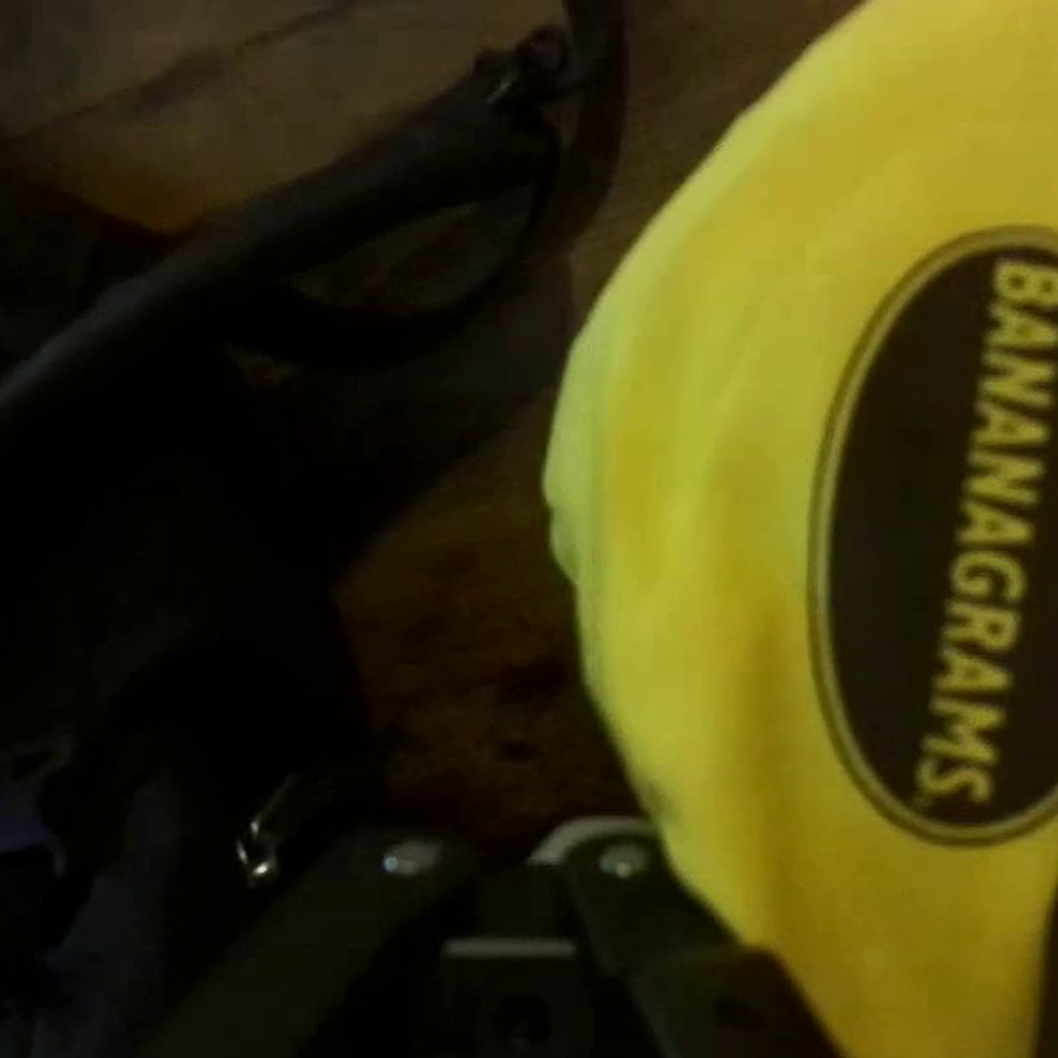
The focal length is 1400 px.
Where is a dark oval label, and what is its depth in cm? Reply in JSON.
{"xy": [982, 480], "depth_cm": 11.4}
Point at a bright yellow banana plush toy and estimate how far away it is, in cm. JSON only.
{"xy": [862, 461], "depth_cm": 11.4}
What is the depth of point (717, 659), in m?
0.119
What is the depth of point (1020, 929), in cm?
11.9
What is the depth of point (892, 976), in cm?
10.2
